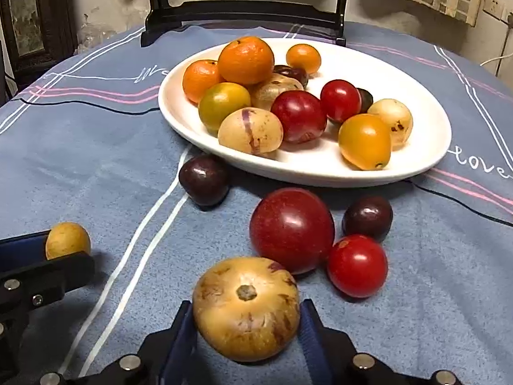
Which is longer in reality, the red tomato at pixel (358, 264) or the round tan fruit at pixel (245, 300)?
Answer: round tan fruit
On the screen, to get to the red tomato at pixel (358, 264), which vertical direction does the white plate at pixel (384, 77) need to take?
Answer: down
In comparison to the round tan fruit at pixel (245, 300), how is the black stand at pixel (165, 16) placed relative to the camera: closer or farther?
Answer: farther
